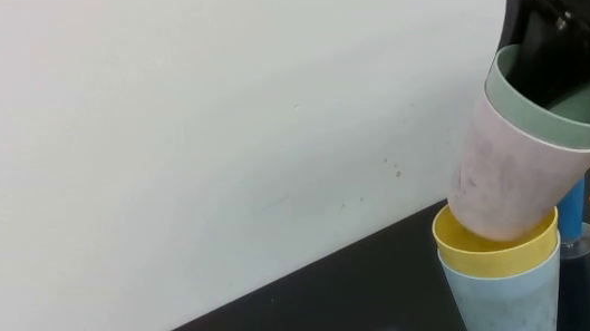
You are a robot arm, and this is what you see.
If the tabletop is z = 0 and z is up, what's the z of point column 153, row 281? 5.8 cm
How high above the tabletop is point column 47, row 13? 29.6 cm
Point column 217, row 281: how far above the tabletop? 2.9 cm
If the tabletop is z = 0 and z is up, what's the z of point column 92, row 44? 26.7 cm
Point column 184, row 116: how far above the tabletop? 19.0 cm
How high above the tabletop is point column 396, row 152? 7.7 cm
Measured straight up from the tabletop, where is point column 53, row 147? 20.6 cm
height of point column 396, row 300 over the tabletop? 0.0 cm
